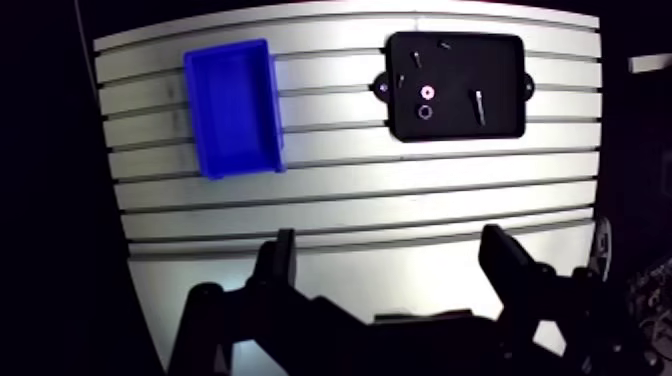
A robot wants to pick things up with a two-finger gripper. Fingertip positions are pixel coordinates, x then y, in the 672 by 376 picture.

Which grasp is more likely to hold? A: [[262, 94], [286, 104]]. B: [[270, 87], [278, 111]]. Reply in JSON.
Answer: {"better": "A", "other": "too_narrow"}

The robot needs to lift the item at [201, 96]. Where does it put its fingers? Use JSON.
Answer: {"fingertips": [[181, 109], [224, 115]]}

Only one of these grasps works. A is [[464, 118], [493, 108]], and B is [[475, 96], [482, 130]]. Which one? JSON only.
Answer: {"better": "A", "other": "finger_hits_object"}

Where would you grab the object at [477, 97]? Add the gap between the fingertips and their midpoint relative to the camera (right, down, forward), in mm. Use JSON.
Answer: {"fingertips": [[466, 110], [485, 99]], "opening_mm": 33, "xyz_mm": [218, -123, 502]}

